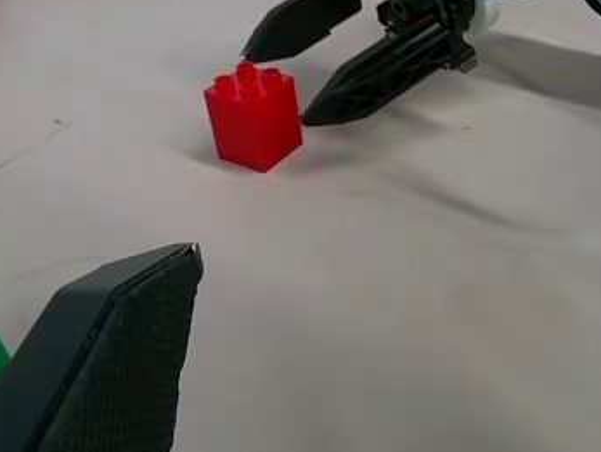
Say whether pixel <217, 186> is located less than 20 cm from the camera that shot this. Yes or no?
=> No
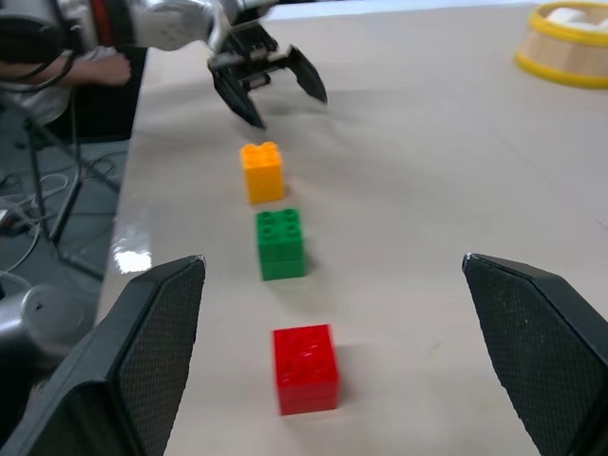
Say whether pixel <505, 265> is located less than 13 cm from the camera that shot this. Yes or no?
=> Yes
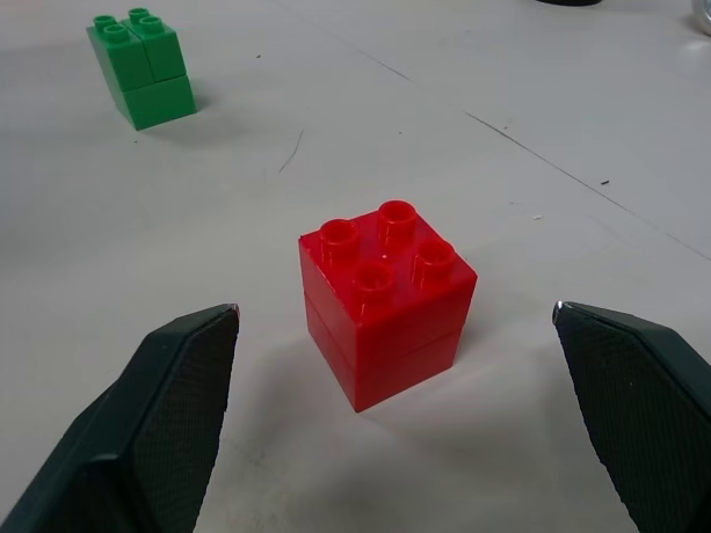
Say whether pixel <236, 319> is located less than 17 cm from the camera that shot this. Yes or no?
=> Yes
